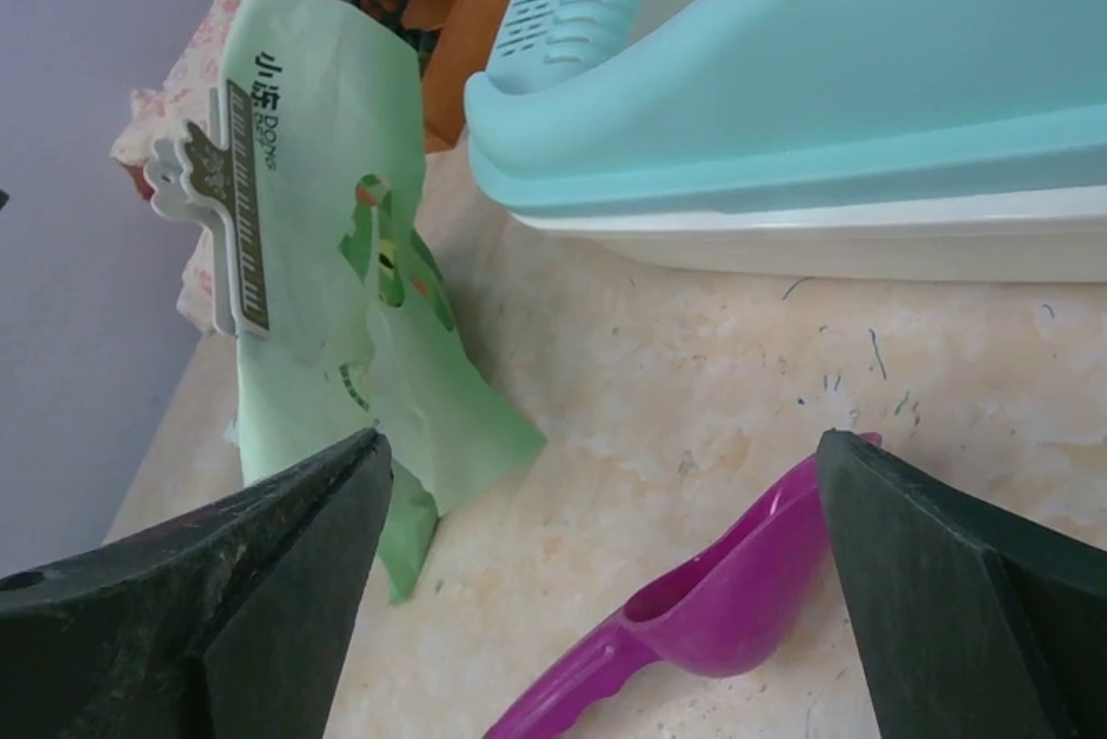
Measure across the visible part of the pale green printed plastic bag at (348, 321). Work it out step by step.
True size ≈ 31.6 cm
Edges: (242, 4), (425, 552)
Size in the image = √((425 - 242)² + (552 - 4)²) = 578 px
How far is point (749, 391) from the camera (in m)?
0.338
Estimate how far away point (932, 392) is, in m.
0.287
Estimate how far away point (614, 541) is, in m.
0.351
